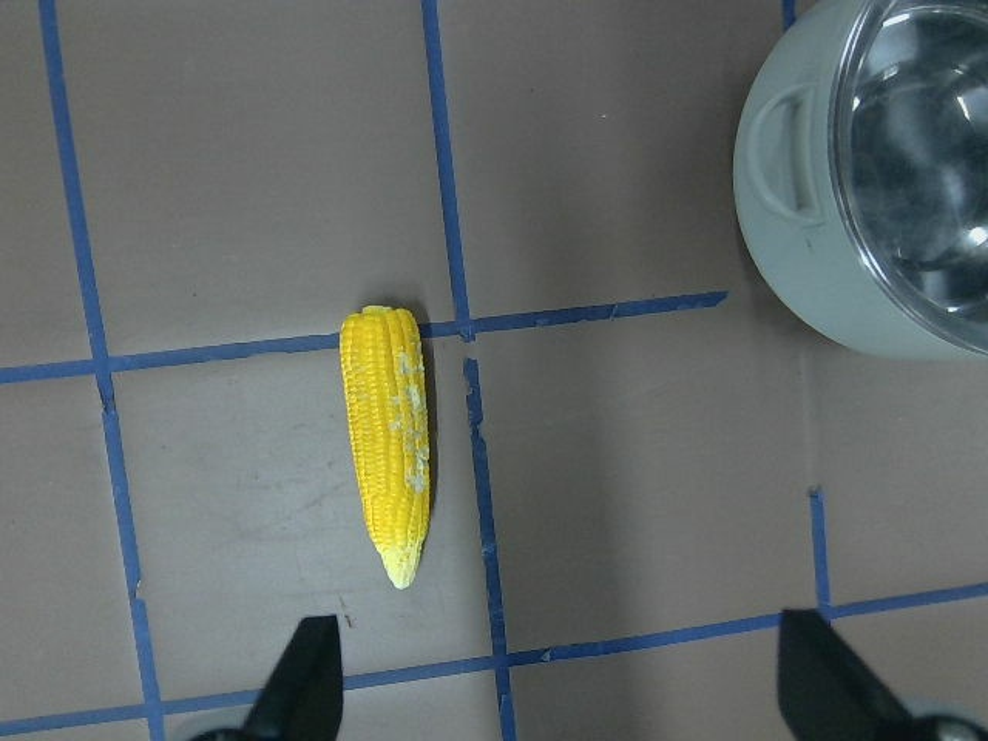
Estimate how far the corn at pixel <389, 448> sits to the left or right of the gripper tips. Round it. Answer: Left: 0.08 m
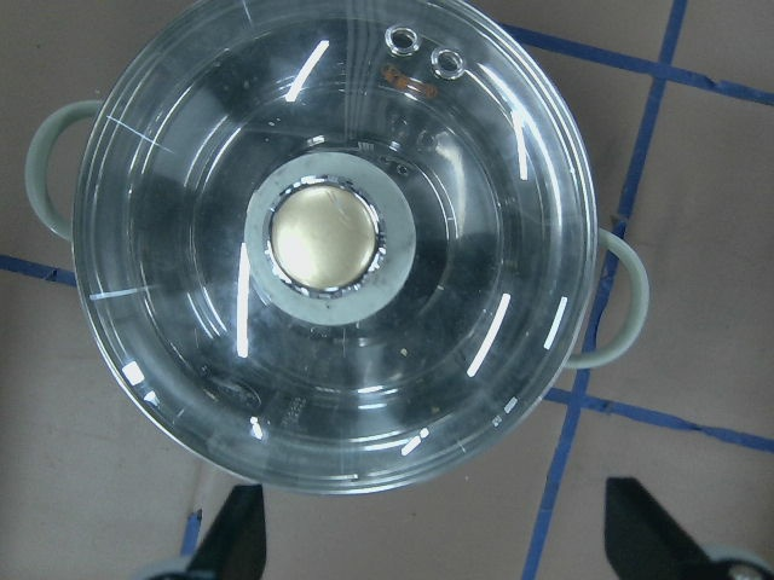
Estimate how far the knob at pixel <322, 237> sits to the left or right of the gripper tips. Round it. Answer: Left: 0.04 m
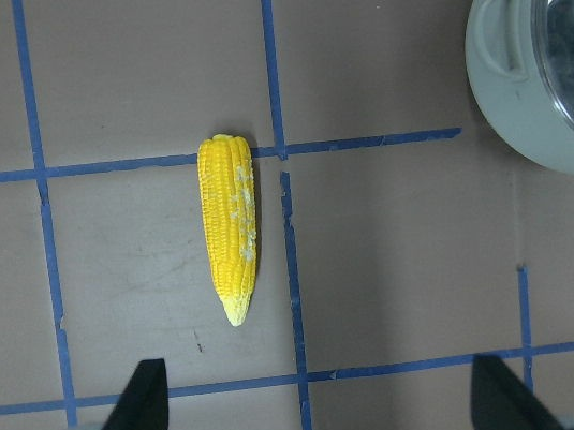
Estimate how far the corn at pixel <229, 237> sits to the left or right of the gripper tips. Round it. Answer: Left: 0.06 m
